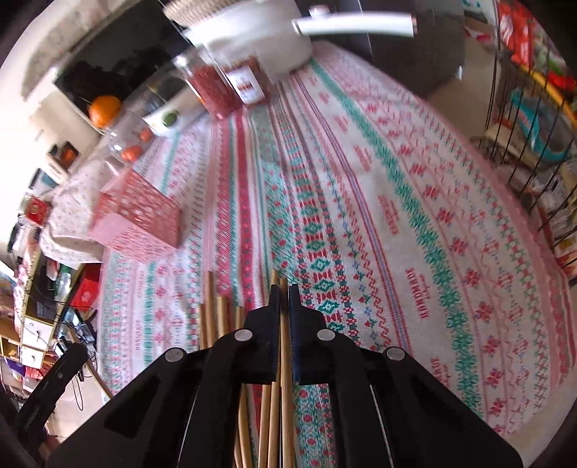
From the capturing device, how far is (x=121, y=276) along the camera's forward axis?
29.1cm

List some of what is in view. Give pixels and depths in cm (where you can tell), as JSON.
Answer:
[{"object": "pink basket", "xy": [139, 215], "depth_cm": 21.0}, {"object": "chopstick", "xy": [285, 317]}]

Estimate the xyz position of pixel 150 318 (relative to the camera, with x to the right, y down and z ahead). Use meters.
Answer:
(-0.170, 0.103, 0.231)

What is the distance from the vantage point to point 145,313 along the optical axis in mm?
238

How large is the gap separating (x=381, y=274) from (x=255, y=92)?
12.45 inches

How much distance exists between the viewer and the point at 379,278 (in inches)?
6.37

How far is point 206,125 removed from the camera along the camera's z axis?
374 millimetres

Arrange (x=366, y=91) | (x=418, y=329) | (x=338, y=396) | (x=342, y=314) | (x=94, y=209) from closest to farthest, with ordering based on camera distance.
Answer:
(x=338, y=396)
(x=418, y=329)
(x=342, y=314)
(x=94, y=209)
(x=366, y=91)

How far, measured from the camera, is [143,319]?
0.235m

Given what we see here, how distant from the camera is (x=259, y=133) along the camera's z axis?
0.988 feet

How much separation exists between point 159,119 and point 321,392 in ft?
1.621

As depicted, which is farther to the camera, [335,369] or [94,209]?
[94,209]

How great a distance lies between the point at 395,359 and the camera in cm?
6.4

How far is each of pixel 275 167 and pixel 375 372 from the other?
23.5 cm

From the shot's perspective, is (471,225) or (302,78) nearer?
(471,225)

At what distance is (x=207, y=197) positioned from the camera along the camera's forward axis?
28.0 centimetres

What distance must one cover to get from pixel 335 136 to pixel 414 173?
107 millimetres

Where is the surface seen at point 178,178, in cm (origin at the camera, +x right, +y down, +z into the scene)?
(-17.6, -9.9, 33.0)
